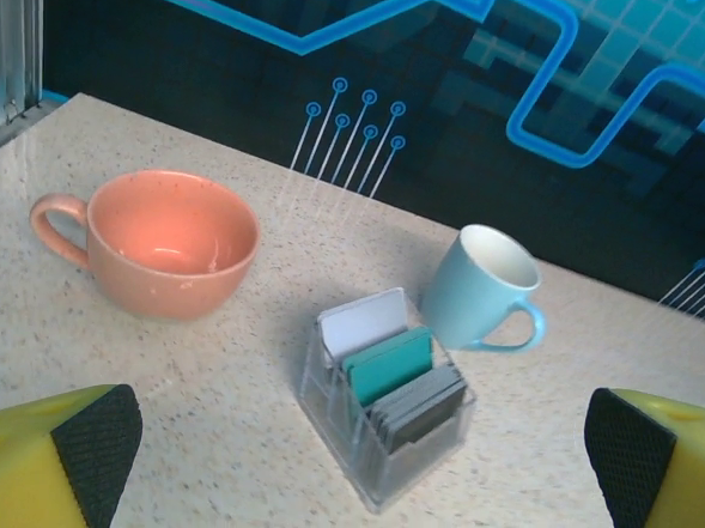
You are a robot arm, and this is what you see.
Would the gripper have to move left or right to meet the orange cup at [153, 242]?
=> left
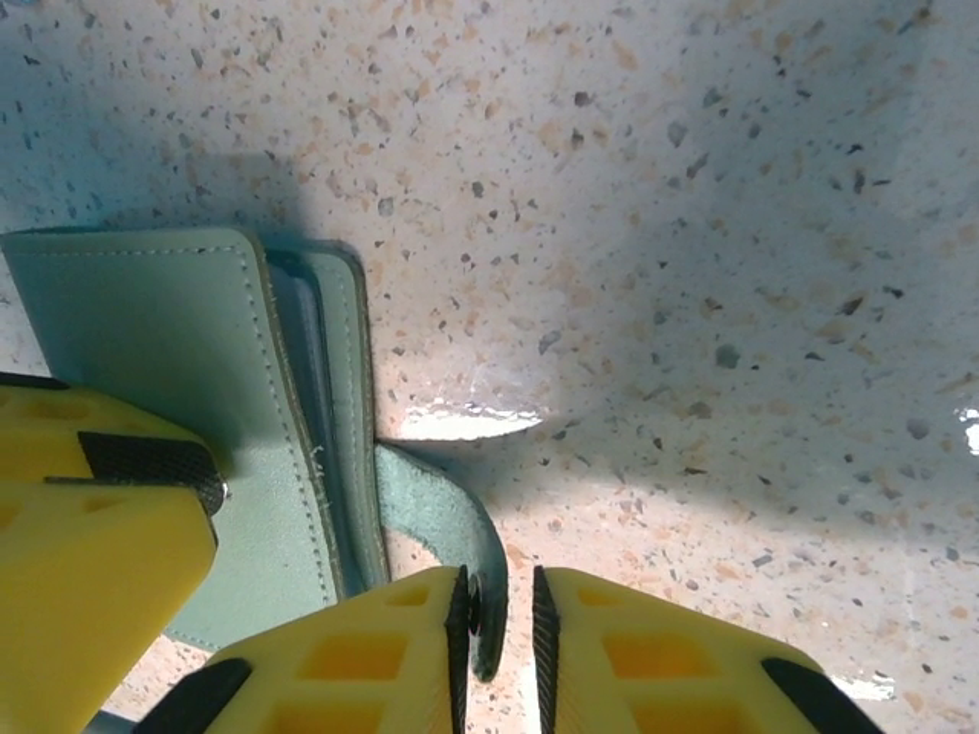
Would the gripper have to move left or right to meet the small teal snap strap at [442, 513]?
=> left
